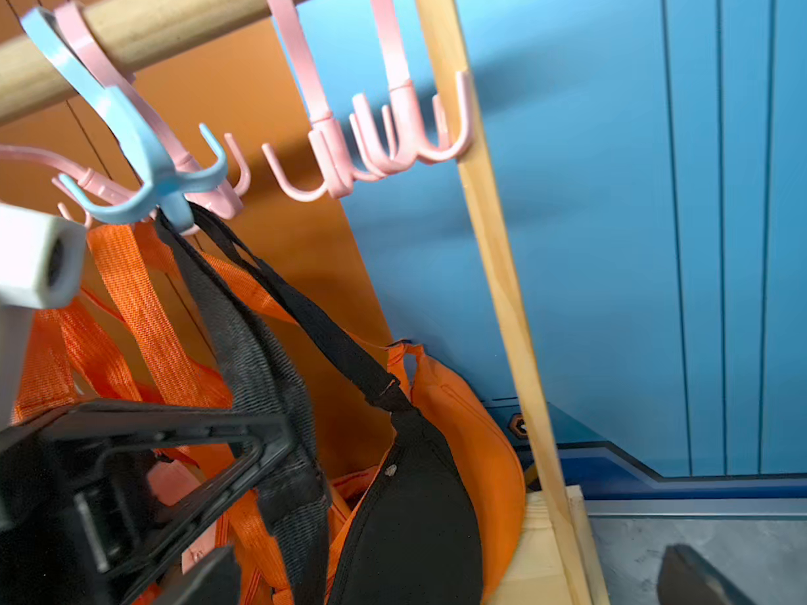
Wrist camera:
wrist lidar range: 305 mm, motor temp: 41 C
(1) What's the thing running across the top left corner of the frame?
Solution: a round wooden rod
(2) How far left or right of the fingertips is the black strap at (242, 356), in centimeters?
Solution: Left by 9.2 cm.
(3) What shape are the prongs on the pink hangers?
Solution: They are curved upward into J-shaped hooks.
(4) What is the lateral distance, with direction, from the gripper tips to the hanging orange bag at (490, 438), in centimeters?
Solution: Right by 4.3 cm.
(5) How far to go forward till I'm level with the wooden rail at (160, 16), in centimeters?
Solution: Around 16.7 cm.
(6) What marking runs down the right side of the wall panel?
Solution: dark vertical lines
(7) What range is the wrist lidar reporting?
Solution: 305 mm
(8) Straight-line distance, gripper fingertips to the black bag at (399, 581), in centimeters?
Solution: Around 39.7 cm.
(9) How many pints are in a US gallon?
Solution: 8 pints
